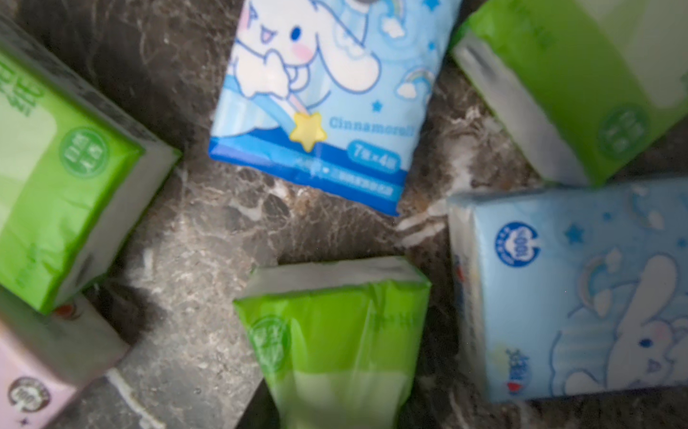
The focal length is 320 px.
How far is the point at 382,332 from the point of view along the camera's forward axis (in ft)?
0.257

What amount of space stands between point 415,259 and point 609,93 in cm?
6.6

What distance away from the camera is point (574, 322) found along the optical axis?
8.6 cm

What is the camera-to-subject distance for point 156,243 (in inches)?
4.42

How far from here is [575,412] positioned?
119 mm

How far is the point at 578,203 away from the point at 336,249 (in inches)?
2.74

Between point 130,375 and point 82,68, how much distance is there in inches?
4.07

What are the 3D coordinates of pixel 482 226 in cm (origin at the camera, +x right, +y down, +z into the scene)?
(3.5, 0.3, 8.4)

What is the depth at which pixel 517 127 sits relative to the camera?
94 mm

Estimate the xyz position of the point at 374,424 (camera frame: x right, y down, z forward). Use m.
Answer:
(0.007, 0.045, 0.077)

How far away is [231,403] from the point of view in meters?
0.120

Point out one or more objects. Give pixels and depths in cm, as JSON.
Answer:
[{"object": "green pack", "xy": [329, 332], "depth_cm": 7.7}]

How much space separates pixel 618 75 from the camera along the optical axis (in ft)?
0.247

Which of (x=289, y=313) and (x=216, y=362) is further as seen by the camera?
(x=216, y=362)

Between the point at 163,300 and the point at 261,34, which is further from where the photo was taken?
the point at 163,300

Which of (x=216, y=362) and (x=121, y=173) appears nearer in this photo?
(x=121, y=173)

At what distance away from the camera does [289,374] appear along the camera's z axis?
2.99 inches

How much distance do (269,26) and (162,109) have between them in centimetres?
5.4
